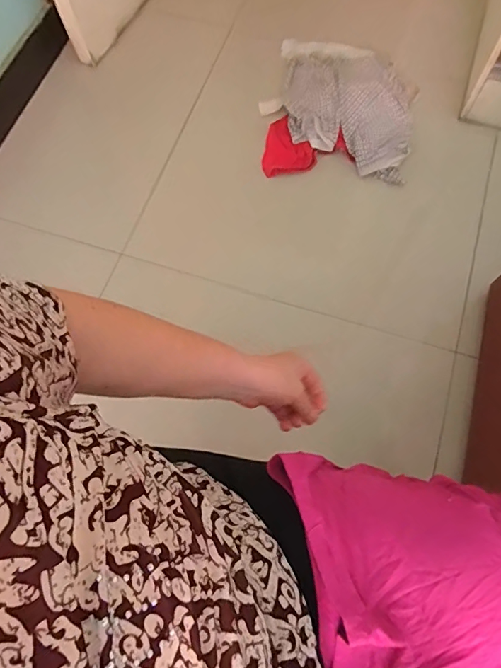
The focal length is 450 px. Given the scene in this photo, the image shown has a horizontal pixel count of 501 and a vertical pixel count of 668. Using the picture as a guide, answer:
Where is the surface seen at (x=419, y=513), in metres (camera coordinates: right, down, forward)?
(0.158, 0.168, 0.412)

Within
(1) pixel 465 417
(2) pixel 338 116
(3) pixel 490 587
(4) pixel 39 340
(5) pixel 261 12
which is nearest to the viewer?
(4) pixel 39 340

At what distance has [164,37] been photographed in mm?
1276

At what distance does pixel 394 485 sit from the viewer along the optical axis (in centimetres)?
46.5

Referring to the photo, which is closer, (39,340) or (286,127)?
(39,340)

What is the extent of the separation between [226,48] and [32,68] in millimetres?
522

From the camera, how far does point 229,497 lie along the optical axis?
1.318 ft

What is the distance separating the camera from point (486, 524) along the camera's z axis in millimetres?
400

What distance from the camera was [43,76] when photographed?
1.195 metres

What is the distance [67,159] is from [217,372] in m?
0.930

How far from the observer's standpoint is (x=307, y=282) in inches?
62.20

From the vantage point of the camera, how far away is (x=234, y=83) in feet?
4.027

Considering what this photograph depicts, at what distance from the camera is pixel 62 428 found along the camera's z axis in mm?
230

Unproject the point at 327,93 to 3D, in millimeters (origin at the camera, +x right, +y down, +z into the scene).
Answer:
(190, -591, 1107)

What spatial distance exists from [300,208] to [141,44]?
2.061ft

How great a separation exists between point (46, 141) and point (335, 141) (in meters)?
0.733

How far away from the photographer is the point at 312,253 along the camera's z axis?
5.074 ft

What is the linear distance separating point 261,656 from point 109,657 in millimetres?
107

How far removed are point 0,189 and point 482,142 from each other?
1266 millimetres

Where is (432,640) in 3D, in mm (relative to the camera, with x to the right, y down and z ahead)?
(154, 258, 371)

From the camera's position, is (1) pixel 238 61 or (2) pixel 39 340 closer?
(2) pixel 39 340

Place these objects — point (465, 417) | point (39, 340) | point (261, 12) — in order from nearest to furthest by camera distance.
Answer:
point (39, 340)
point (465, 417)
point (261, 12)

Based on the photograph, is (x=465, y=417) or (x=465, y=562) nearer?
(x=465, y=562)
